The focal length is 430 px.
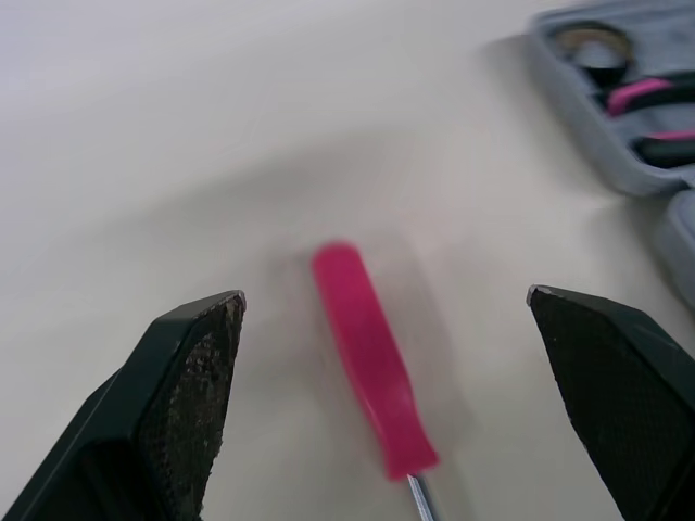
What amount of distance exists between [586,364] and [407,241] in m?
0.114

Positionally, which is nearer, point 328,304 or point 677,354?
point 677,354

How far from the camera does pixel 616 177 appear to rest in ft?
0.607

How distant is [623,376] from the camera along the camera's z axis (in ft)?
0.226

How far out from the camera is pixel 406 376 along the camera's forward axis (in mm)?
146

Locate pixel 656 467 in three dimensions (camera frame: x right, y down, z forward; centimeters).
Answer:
(4.5, 3.0, 6.3)

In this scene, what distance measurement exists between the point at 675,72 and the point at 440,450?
0.218 metres

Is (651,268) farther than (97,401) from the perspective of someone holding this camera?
Yes

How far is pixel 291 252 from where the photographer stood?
185 mm

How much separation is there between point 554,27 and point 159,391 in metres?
0.266

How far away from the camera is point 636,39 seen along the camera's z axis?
229 mm

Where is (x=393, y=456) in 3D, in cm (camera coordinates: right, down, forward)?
(1.3, 6.0, 13.1)

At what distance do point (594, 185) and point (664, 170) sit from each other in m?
0.026

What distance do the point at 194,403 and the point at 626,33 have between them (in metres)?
0.277

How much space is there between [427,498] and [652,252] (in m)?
0.131

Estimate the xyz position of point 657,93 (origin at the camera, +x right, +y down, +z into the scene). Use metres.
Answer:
(0.142, -0.078, 0.197)

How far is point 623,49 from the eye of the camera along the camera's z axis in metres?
0.218

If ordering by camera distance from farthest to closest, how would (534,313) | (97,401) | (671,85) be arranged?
(671,85), (534,313), (97,401)

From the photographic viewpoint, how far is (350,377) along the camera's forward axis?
0.149 metres

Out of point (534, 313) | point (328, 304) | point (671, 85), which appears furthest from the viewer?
point (671, 85)

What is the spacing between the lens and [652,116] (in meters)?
0.196

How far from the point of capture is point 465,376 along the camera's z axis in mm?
156

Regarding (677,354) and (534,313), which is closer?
(677,354)
